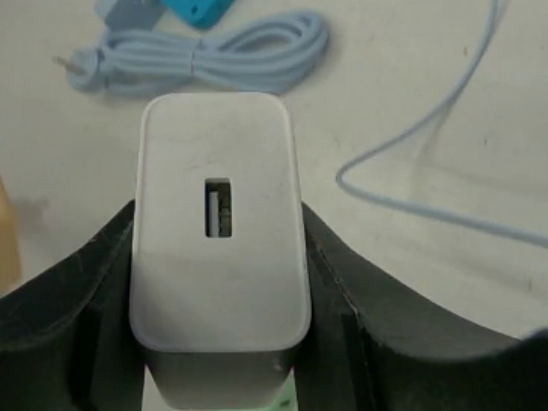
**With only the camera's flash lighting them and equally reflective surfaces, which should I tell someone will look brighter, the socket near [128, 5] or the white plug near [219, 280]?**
the white plug

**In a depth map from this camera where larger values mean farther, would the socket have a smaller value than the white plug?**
no

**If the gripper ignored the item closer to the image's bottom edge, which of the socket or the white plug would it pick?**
the socket

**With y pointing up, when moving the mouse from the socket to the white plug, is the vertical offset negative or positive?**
negative

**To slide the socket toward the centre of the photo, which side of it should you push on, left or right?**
left

